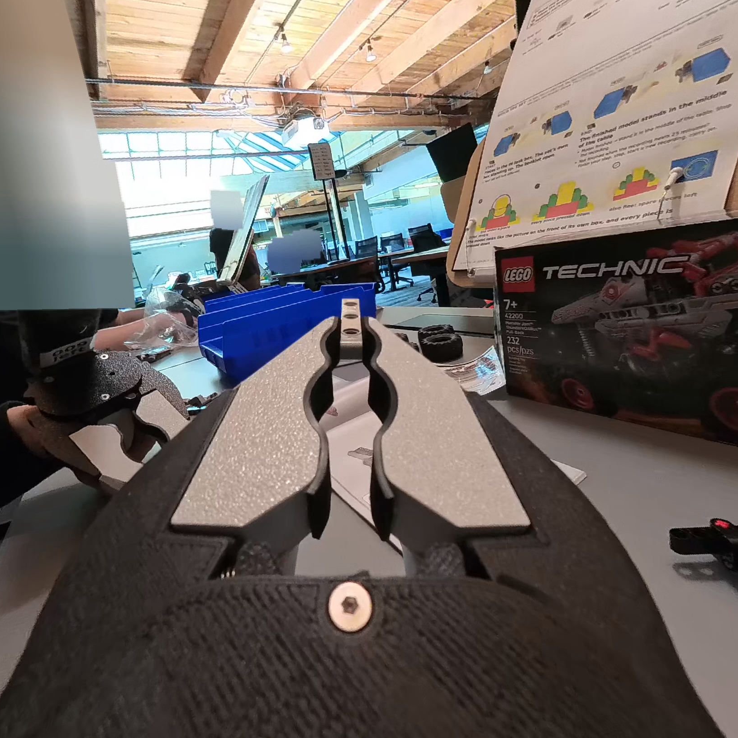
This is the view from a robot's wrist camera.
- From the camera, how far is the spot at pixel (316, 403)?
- 10.1 centimeters, roughly.
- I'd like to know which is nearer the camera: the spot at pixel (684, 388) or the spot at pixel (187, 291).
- The spot at pixel (684, 388) is closer.
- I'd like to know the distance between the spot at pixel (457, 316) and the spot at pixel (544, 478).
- About 69.2 centimeters.
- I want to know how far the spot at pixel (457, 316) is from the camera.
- About 74.1 centimeters.
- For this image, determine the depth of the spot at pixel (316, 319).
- It's 59.8 centimeters away.
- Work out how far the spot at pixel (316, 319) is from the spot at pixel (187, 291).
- It's about 118.3 centimeters.
